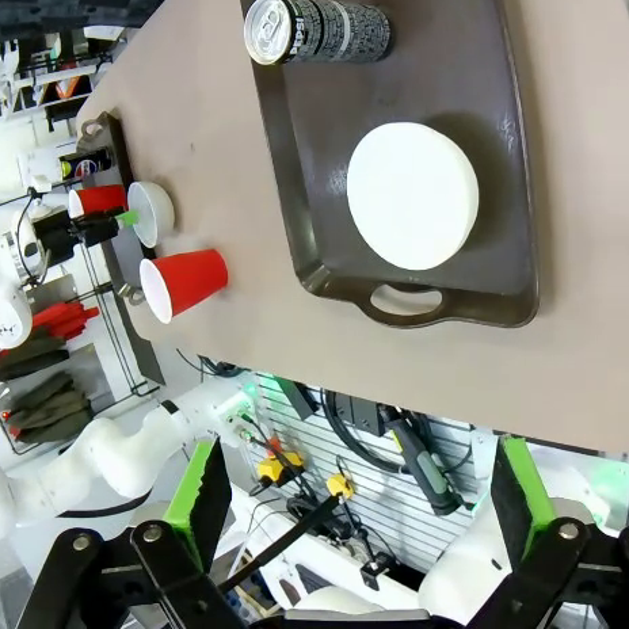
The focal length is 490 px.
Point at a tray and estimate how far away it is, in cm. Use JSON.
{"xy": [448, 76], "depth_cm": 34.8}
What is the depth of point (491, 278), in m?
0.40
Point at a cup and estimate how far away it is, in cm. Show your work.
Location: (182, 279)
Endpoints: (180, 253), (188, 307)
Apparent size = sqrt((188 - 180)^2 + (307 - 253)^2) = 55 px
True size ≈ 7.9 cm
Distance = focal length * true size / apparent size = 490 * 7.9 / 55 = 70.4 cm
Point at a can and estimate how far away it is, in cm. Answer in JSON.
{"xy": [288, 29], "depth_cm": 28.8}
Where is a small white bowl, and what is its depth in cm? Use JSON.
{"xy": [149, 201], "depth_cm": 71.6}
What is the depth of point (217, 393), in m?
1.12
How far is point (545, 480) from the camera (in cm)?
59.7
